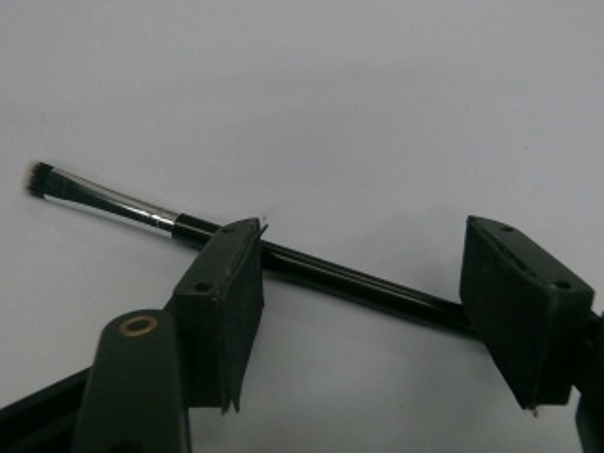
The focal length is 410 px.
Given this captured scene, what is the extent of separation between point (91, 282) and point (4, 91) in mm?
79

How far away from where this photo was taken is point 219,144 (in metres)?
0.13

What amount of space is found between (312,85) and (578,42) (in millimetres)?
108

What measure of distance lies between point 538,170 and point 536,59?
0.05 meters

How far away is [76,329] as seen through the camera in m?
0.10

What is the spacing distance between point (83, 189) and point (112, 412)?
3.49 inches

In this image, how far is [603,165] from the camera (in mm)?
130

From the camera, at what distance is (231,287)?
0.07 m

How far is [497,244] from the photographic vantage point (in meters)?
0.08

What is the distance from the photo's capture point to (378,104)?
0.14 metres

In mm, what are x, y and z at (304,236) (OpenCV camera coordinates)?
(1, 3, 117)

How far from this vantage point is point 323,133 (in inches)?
5.27

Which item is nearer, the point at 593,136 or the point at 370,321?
the point at 370,321

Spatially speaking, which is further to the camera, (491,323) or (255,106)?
(255,106)

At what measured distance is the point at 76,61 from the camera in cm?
14.7

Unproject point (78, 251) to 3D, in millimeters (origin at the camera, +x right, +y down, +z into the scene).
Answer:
(-61, 7, 115)

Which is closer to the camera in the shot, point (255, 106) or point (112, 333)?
point (112, 333)

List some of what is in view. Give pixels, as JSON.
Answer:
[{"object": "brush", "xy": [204, 231]}]
